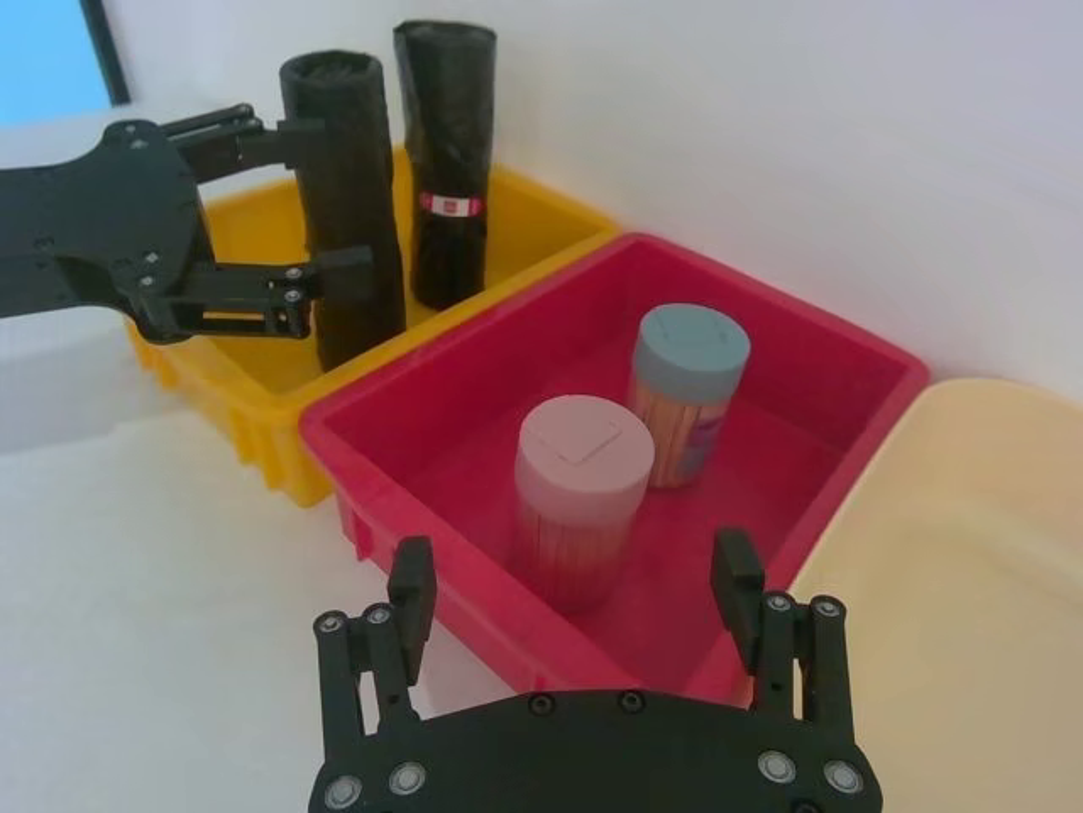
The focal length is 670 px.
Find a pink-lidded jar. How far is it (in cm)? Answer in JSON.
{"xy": [584, 458], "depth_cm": 23.0}
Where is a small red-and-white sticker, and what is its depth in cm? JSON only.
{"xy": [449, 207], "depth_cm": 37.0}
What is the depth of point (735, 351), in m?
0.28
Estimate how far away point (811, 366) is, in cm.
34.3
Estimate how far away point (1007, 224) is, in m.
0.28
